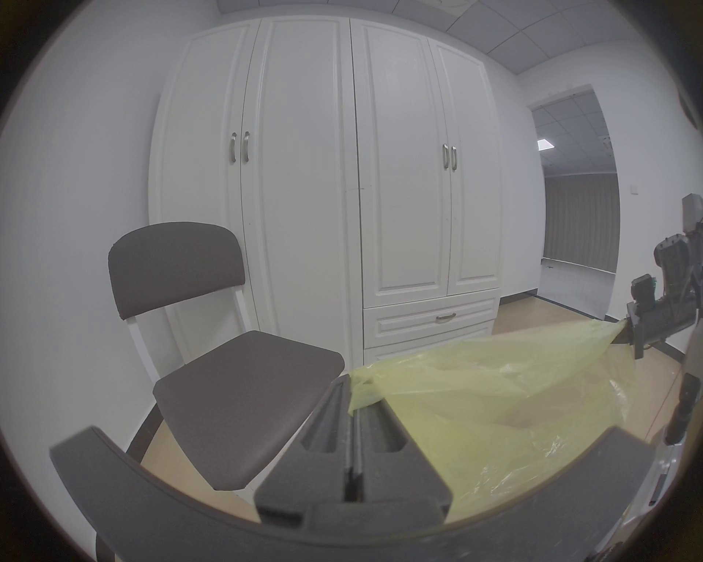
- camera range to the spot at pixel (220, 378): 0.352 meters
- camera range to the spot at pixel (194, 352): 0.622 meters
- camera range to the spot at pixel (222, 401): 0.289 meters
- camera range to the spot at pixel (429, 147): 0.624 meters
